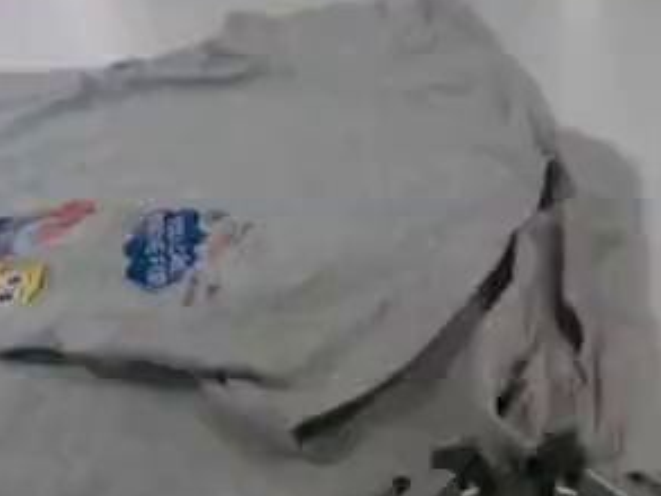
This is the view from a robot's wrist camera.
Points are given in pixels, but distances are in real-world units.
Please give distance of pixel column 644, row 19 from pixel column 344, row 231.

about 31.0 cm

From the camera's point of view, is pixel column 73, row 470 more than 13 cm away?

yes

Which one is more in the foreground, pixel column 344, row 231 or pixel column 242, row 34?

pixel column 344, row 231

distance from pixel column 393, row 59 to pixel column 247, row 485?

about 32.5 cm

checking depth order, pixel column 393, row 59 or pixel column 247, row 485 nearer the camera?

pixel column 247, row 485

